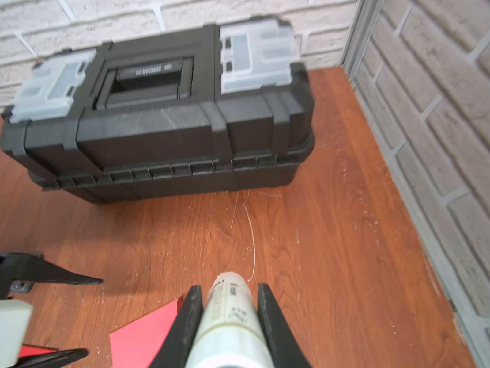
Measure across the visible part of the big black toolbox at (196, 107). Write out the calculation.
Physical size ≈ 37.8 cm
Opposite edges: (3, 126), (312, 97)
Size in the image = √((312 − 3)² + (126 − 97)²) = 310 px
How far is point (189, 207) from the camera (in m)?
0.368
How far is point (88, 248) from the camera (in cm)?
35.9
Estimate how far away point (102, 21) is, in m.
0.420
